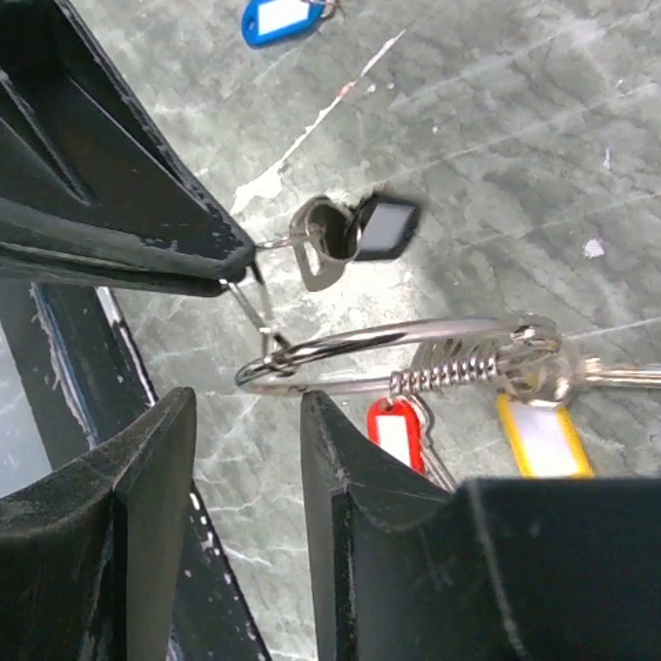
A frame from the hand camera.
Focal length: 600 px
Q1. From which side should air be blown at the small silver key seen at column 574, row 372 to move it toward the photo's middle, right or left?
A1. right

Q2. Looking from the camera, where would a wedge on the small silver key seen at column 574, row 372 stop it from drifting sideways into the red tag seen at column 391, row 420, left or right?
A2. left

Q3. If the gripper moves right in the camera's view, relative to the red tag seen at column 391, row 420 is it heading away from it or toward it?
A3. toward it

